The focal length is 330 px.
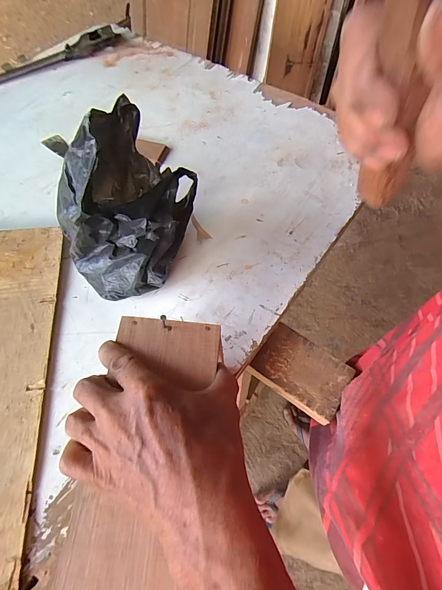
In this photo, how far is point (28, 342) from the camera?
454mm

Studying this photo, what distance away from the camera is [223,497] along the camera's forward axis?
0.184 meters

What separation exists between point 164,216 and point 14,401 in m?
0.303

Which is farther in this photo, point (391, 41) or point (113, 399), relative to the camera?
point (113, 399)

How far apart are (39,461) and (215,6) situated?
2186 millimetres

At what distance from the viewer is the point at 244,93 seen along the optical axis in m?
0.749

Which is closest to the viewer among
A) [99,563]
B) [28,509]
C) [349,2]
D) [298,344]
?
[99,563]

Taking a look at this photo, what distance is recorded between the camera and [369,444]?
1.002 feet

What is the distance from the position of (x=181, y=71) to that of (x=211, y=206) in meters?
0.435

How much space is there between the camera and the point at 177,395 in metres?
0.230

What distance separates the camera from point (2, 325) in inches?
18.33

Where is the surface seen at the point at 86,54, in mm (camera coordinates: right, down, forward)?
(-334, -598, 821)

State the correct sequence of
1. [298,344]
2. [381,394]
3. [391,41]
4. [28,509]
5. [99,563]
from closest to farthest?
1. [391,41]
2. [99,563]
3. [381,394]
4. [28,509]
5. [298,344]

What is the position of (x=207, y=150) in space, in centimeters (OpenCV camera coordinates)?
(-2.6, -28.6, 65.5)

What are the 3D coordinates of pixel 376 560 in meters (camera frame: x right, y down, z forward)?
(0.126, 0.214, 0.267)

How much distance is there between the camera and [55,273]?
0.512 m

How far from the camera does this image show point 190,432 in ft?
0.678

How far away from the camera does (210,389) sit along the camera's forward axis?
0.256 metres

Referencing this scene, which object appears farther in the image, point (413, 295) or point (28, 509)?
point (413, 295)

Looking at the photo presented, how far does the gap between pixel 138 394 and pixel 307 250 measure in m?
0.395

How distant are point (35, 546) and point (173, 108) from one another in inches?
30.81

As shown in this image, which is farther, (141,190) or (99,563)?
(141,190)

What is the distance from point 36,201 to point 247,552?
0.636 meters
